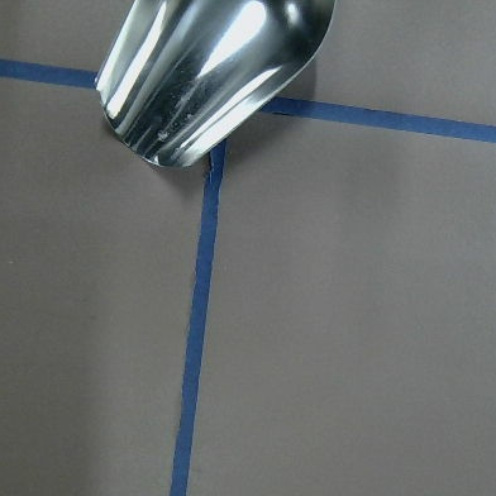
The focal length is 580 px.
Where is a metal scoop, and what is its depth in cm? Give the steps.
Position in the image: (206, 48)
Endpoints: (99, 73), (296, 73)
Size in the image = 296 - 99 = 197 px
Physical size: about 11.1 cm
Depth = focal length * physical size / size in the image = 580 * 11.1 / 197 = 32.7 cm
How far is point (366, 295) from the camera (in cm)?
36.2
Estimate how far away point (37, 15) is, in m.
0.337
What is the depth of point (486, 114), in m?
0.361
